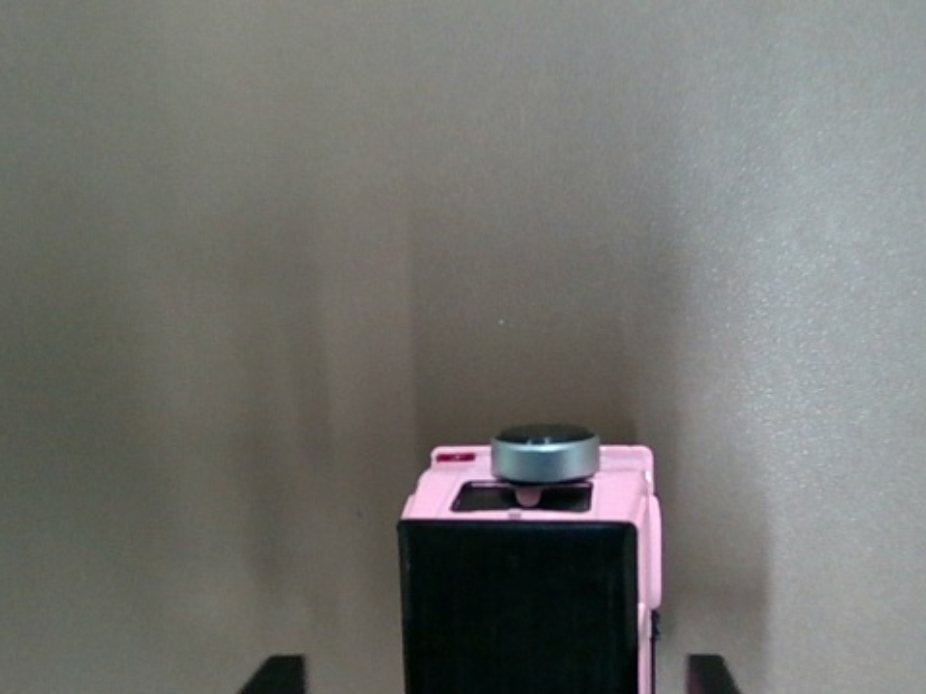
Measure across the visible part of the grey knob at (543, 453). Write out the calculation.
Actual size ≈ 2.0 cm
Edge pixels: (491, 453), (598, 453)
Apparent size = 598 - 491 = 107 px
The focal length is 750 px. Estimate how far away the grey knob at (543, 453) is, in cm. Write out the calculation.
Distance = focal length * actual size / apparent size = 750 * 2.0 / 107 = 14.0 cm
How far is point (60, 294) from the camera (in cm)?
18.4
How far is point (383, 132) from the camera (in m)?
0.169
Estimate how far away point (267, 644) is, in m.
0.189
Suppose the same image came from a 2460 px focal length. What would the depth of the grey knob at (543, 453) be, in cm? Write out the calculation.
Distance = focal length * actual size / apparent size = 2460 * 2.0 / 107 = 46.0 cm
